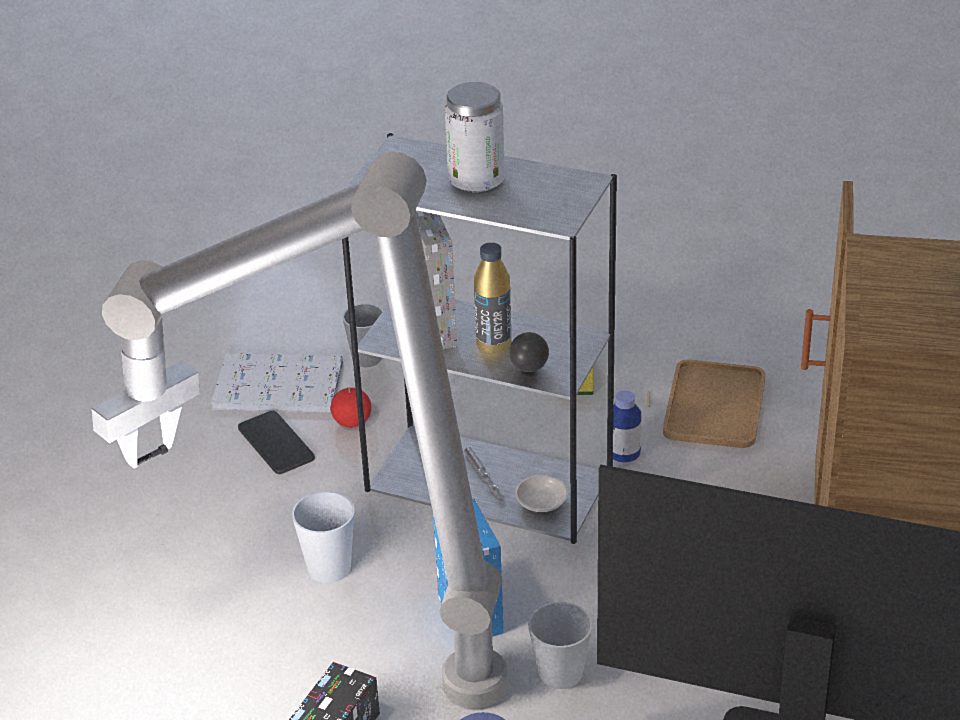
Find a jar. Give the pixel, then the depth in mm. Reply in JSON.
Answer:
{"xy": [474, 137], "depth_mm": 2501}

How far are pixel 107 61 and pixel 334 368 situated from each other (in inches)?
49.21

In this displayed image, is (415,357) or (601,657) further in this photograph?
(601,657)

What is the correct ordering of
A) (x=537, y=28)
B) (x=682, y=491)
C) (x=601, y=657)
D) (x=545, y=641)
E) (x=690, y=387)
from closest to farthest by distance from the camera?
1. (x=682, y=491)
2. (x=601, y=657)
3. (x=545, y=641)
4. (x=690, y=387)
5. (x=537, y=28)

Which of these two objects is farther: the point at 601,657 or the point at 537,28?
the point at 537,28

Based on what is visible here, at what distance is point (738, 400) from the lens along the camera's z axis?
9.967 feet

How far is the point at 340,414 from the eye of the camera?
2984 mm

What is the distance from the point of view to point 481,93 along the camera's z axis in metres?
2.51

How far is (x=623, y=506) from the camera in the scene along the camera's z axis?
2247 millimetres

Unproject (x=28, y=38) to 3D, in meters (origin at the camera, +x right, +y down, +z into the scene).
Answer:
(-0.988, -0.704, 4.130)

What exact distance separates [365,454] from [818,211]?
1.10m

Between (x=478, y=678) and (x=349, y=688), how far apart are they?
0.18 meters

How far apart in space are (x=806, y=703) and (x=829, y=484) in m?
0.30

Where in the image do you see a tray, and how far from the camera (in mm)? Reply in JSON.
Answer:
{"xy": [714, 403], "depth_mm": 3034}

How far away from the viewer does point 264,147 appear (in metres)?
3.73

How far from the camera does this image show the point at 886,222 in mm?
3443

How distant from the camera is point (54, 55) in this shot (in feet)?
13.33

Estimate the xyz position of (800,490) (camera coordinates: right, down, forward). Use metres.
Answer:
(0.486, 0.198, 2.864)

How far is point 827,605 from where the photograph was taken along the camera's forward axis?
2.24 m
